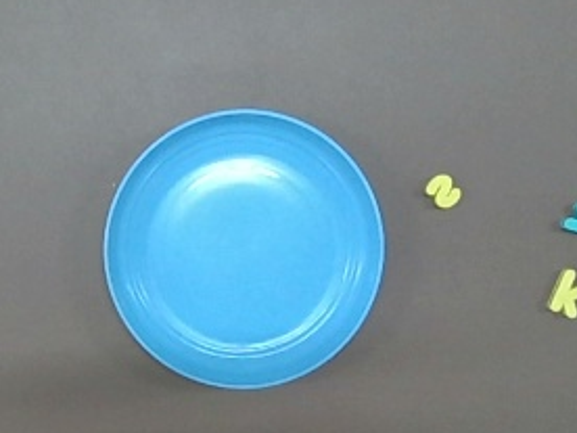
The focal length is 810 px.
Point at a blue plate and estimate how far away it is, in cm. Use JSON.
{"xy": [241, 229], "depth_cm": 58.3}
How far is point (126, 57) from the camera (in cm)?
57.5
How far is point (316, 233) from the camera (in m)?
0.58
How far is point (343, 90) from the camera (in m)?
0.58
